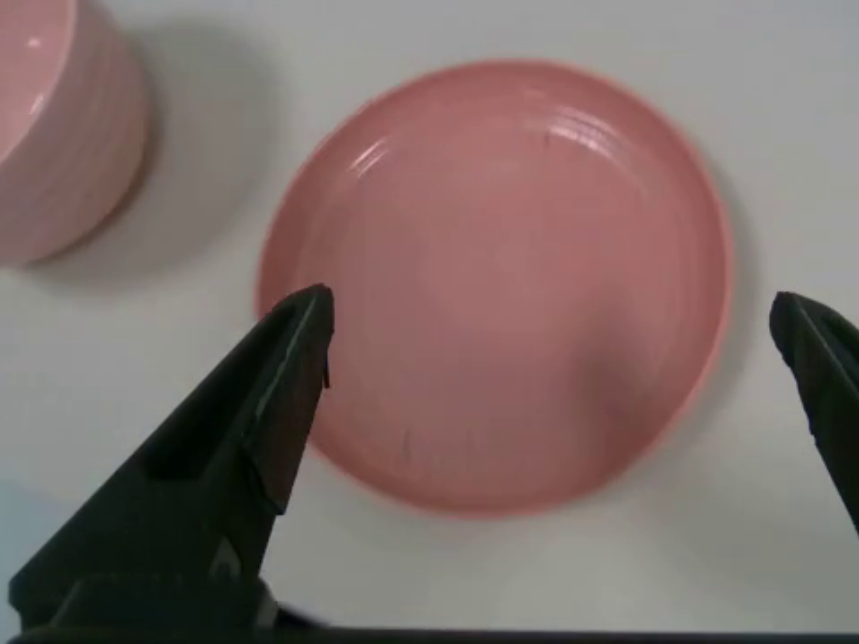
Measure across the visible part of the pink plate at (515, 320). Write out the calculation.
Real size ≈ 18.9 cm
Endpoints: (415, 80), (588, 493)
Apparent size = √((588 - 415)² + (493 - 80)²) = 448 px
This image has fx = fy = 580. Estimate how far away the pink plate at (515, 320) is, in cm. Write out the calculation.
Depth = focal length · real size / apparent size = 580 · 18.9 / 448 = 24.5 cm
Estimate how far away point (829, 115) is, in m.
0.250
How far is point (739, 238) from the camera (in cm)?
23.8
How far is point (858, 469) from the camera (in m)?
0.095
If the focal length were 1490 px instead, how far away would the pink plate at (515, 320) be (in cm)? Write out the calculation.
Depth = focal length · real size / apparent size = 1490 · 18.9 / 448 = 62.9 cm
